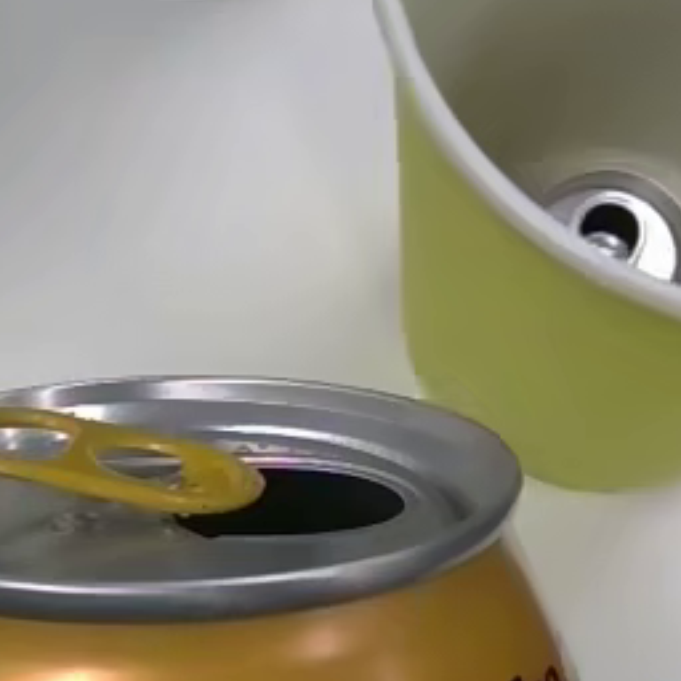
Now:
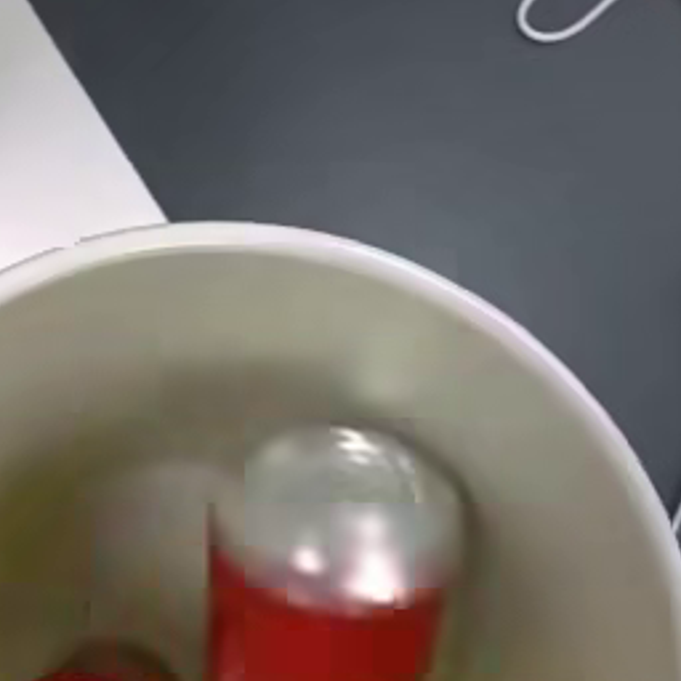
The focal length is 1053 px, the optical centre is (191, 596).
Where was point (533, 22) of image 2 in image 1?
out of view
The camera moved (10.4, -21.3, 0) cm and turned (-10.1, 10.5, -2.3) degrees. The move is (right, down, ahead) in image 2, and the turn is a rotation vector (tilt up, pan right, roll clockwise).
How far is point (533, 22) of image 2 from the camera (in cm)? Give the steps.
Match in image 1: out of view, so can't triangulate
Depth by eye ≈ 51.8 cm
